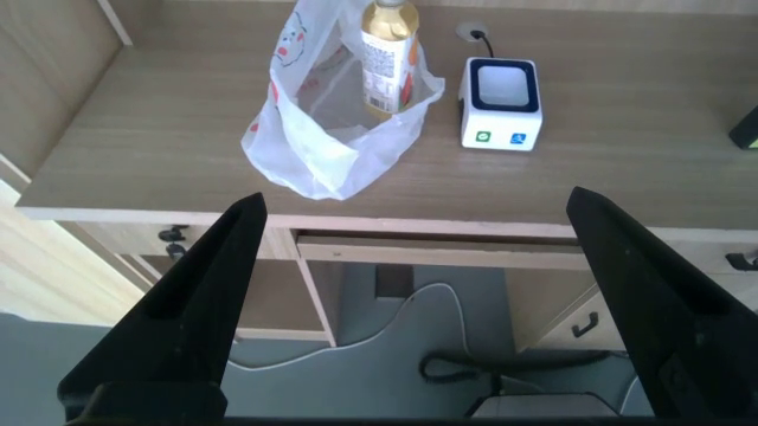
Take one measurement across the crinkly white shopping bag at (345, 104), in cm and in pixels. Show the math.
Physical size ≈ 18.9 cm
Opposite edges: (270, 64), (414, 140)
Apparent size = sqrt((414 - 270)^2 + (140 - 64)^2) = 163 px
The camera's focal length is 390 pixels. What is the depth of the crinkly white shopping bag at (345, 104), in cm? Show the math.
Distance = focal length * physical size / apparent size = 390 * 18.9 / 163 = 45.2 cm
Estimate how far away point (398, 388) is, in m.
1.020
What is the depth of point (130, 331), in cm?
7.7
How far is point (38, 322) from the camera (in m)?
1.132
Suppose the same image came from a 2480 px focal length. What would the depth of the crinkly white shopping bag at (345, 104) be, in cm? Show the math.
Distance = focal length * physical size / apparent size = 2480 * 18.9 / 163 = 287.6 cm
